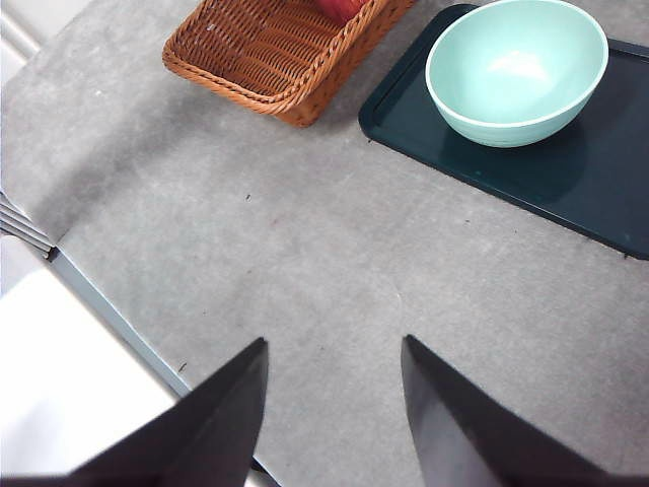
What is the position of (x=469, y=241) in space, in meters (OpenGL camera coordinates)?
(0.100, 0.000, -0.336)

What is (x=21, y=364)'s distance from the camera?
0.418m

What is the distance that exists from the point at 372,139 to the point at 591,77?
0.170 meters

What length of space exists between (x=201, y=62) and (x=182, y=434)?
1.565 feet

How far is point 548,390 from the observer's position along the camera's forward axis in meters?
0.279

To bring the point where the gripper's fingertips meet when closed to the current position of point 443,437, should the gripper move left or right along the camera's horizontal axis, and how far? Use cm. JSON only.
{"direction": "right", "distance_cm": 2.0}

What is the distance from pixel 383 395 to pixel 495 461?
9.75 inches

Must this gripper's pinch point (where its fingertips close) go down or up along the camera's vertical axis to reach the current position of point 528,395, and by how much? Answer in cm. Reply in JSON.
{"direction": "down", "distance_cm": 6.4}

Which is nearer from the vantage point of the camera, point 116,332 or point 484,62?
point 484,62

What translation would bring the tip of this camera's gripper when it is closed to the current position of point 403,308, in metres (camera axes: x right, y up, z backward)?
(0.050, -0.018, -0.205)

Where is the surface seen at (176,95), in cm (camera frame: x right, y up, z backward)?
(-17.7, 16.7, -52.2)

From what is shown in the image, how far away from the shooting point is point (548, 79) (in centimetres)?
36.1

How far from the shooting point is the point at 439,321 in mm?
317

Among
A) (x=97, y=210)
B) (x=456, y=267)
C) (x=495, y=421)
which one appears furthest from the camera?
(x=97, y=210)

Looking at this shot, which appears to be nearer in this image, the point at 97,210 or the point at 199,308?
the point at 199,308

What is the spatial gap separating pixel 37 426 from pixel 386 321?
307mm

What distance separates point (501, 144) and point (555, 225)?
6.9 cm

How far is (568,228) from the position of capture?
12.52 inches

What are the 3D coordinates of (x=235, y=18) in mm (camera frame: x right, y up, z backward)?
(-105, 242, -496)

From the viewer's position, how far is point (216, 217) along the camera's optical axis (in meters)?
0.423

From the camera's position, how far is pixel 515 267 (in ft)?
1.042

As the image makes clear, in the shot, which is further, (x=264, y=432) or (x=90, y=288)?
(x=90, y=288)

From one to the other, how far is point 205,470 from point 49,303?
441 millimetres

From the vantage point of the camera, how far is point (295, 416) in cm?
31.8

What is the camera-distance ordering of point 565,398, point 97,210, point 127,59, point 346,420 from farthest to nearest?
1. point 127,59
2. point 97,210
3. point 346,420
4. point 565,398

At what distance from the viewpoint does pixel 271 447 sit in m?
0.313

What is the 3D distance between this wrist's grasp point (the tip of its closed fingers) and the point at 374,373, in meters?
0.202
